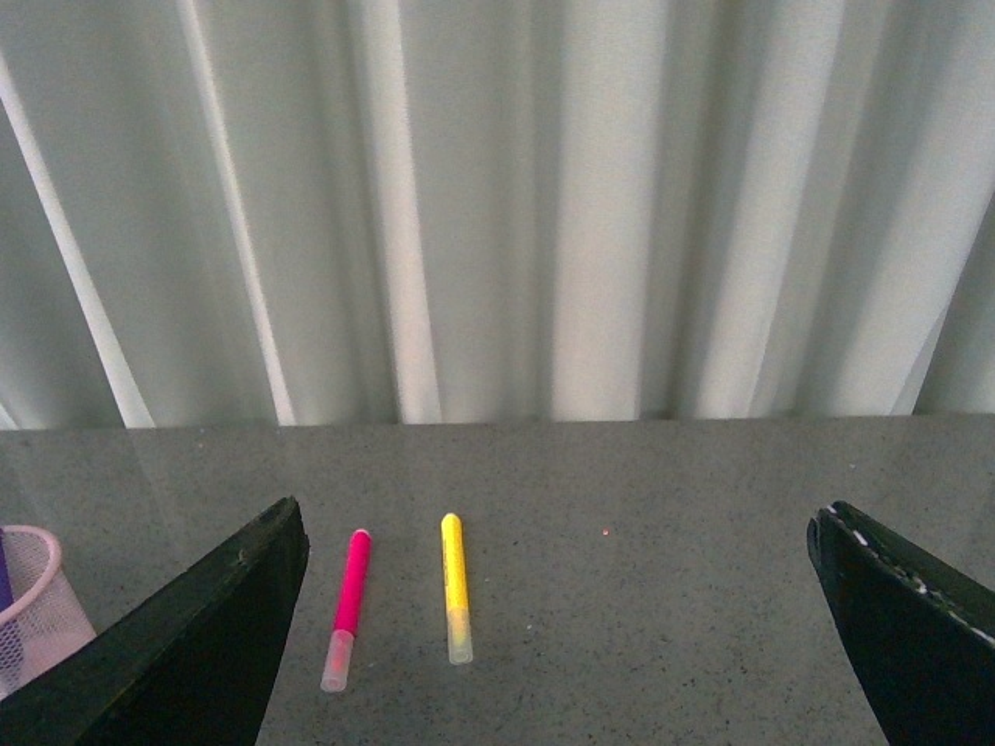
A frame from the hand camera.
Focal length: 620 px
Along the approach direction, how far must the gripper still advance to reach the pink pen (centimeters)?
Answer:
22.4
Would you say the pink pen is left or right of the gripper?
Answer:
left
image from the wrist: is it up or down to get on the pink pen
Answer:
down
